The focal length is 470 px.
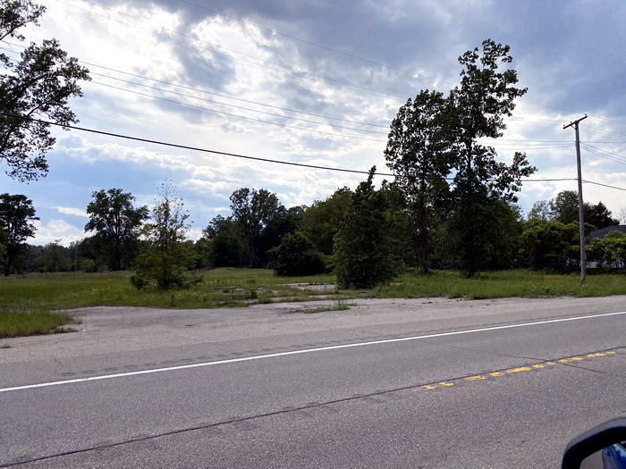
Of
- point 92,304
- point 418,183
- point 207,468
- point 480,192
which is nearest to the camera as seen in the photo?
point 207,468

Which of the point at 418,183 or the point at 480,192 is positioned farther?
the point at 418,183

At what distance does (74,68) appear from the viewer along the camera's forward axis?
98.8 feet

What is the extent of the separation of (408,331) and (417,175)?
127 ft

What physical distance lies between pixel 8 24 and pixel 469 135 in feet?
111

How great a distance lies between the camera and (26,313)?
1603 centimetres

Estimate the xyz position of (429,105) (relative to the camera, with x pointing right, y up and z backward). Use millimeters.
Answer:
(11711, 12922, -47469)

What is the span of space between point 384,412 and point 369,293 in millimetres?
19414

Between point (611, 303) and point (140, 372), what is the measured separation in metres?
18.1

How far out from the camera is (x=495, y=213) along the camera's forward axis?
133ft

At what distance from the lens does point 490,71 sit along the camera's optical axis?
39812 millimetres

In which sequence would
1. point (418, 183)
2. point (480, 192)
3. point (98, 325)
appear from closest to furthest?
1. point (98, 325)
2. point (480, 192)
3. point (418, 183)

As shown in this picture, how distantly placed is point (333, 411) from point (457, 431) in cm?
137

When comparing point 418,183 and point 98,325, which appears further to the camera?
point 418,183

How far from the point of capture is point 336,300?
21672 millimetres

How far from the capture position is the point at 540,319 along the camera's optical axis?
13.4 m

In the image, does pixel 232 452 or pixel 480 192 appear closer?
pixel 232 452

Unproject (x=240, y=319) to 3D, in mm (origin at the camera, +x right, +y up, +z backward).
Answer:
(-2309, -2691, -14984)

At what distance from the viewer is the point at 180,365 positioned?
310 inches

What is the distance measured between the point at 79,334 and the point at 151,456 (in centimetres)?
917

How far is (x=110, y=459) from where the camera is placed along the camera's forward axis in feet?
13.7

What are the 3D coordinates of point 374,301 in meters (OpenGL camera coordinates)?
(2.75, -3.01, -21.22)

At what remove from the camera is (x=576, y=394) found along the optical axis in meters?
6.02
